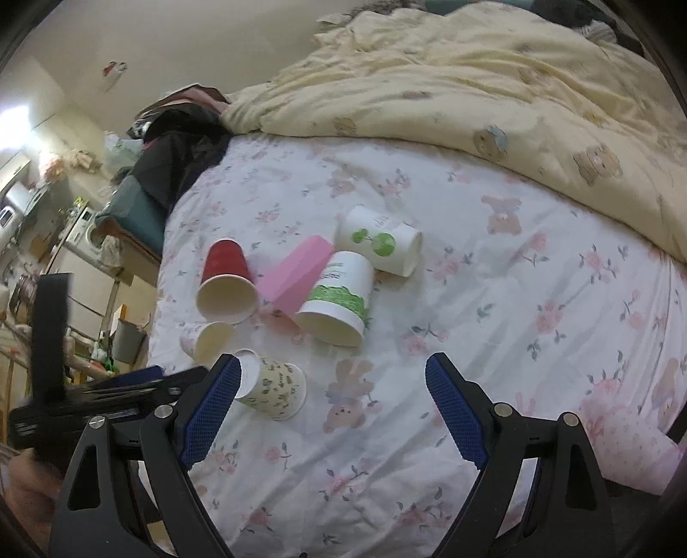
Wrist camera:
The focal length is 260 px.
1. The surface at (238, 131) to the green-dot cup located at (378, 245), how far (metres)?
approximately 0.86 metres
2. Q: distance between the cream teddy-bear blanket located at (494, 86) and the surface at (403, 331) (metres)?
approximately 0.46 metres
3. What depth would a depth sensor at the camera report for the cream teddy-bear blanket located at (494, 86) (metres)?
approximately 0.30 metres
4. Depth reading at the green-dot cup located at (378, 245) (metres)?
approximately 0.26 metres
